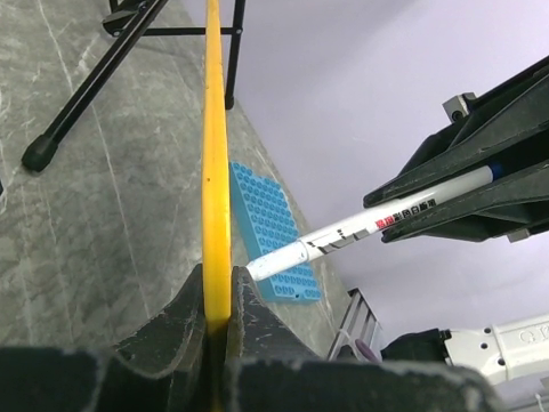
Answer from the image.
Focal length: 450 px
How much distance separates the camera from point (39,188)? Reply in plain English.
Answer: Roughly 12.7 inches.
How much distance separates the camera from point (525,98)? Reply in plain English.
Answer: Roughly 7.0 inches.
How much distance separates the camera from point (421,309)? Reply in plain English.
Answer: Roughly 31.7 inches.
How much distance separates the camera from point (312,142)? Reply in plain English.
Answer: Roughly 31.4 inches.
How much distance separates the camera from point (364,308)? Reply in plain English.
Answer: Roughly 32.0 inches.
